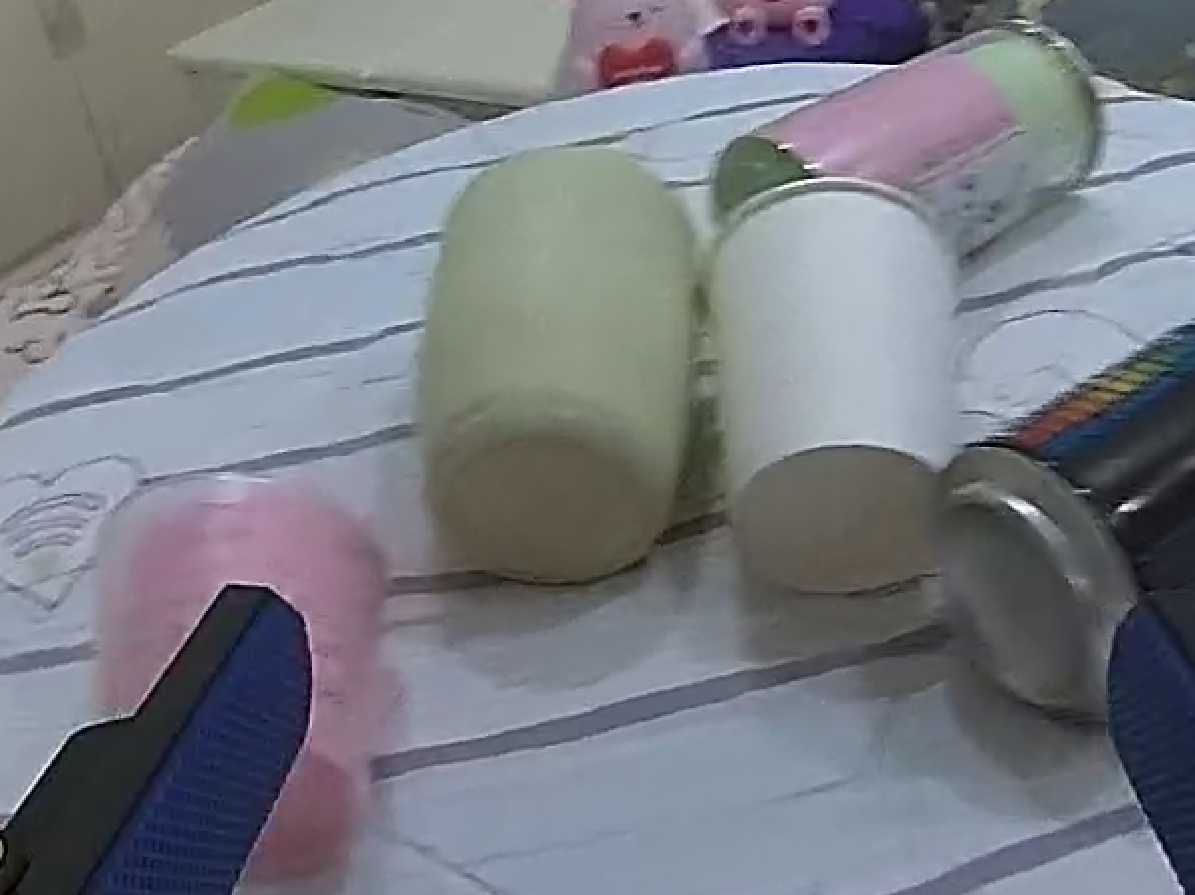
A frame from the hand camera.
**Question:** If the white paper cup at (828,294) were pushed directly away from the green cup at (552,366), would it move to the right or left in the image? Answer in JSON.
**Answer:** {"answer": "right"}

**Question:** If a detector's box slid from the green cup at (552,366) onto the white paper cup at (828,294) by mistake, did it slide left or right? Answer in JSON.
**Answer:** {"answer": "right"}

